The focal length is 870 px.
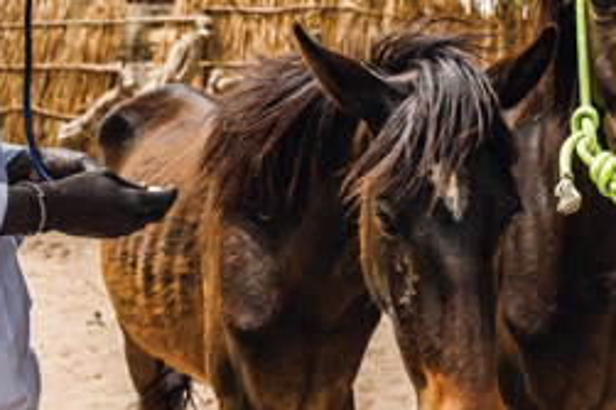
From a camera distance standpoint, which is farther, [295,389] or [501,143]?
[295,389]

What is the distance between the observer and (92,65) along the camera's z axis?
34.6 feet

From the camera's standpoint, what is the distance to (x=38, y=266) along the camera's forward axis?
8738 millimetres

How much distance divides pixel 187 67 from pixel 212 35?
0.61m

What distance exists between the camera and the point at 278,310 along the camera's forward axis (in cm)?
244

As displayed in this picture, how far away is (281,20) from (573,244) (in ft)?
26.6

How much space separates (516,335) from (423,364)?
0.73 meters

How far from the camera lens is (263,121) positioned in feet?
7.94

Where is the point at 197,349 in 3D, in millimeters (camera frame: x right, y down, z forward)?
(-367, 492, 3049)

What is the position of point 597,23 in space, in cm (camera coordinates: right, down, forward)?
(65, -41, 189)

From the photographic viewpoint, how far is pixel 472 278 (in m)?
1.78

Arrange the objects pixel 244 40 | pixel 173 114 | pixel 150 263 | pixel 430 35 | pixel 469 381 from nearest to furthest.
1. pixel 469 381
2. pixel 430 35
3. pixel 150 263
4. pixel 173 114
5. pixel 244 40

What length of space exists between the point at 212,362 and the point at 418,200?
3.63 feet

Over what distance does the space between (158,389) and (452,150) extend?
7.75 feet

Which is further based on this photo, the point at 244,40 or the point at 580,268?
the point at 244,40

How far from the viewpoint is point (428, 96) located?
1.87 metres

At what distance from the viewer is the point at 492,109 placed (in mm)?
1895

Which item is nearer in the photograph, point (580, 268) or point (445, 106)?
point (445, 106)

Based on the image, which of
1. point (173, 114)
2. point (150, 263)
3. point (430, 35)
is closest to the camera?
point (430, 35)

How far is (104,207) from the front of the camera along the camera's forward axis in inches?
62.3

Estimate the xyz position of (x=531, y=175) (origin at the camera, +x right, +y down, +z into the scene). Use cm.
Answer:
(64, -8, 243)

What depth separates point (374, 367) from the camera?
614 cm

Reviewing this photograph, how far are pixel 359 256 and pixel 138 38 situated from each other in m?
8.79
